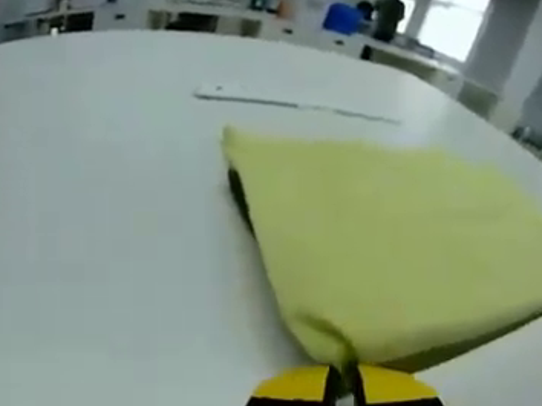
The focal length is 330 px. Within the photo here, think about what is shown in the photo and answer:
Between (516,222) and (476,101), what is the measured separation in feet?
12.590

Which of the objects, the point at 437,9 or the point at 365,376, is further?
the point at 437,9

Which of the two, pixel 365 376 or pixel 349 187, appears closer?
pixel 365 376

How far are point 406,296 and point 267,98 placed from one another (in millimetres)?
311

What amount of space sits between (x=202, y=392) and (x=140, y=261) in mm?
77

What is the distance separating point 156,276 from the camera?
153 mm

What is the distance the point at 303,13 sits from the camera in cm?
202.9

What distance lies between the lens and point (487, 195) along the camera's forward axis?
0.291 m

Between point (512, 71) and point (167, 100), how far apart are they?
405.2cm

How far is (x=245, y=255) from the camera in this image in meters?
0.175

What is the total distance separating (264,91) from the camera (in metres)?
0.423

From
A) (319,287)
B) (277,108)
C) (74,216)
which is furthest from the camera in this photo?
(277,108)

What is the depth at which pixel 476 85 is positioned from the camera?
2.650 m

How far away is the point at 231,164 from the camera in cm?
24.5

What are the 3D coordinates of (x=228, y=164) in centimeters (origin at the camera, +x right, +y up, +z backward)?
(-3.3, 2.9, -24.8)

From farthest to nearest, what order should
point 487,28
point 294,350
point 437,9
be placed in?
1. point 437,9
2. point 487,28
3. point 294,350

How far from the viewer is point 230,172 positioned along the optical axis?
9.36 inches

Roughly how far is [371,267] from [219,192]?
111mm

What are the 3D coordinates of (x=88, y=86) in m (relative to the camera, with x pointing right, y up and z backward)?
(-0.252, 0.155, -0.365)

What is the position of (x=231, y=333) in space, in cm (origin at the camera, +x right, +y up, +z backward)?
(-1.9, -5.6, -13.4)

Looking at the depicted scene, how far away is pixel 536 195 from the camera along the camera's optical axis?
350 millimetres

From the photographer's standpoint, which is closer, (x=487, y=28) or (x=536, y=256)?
(x=536, y=256)

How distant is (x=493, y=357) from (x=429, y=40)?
5714mm
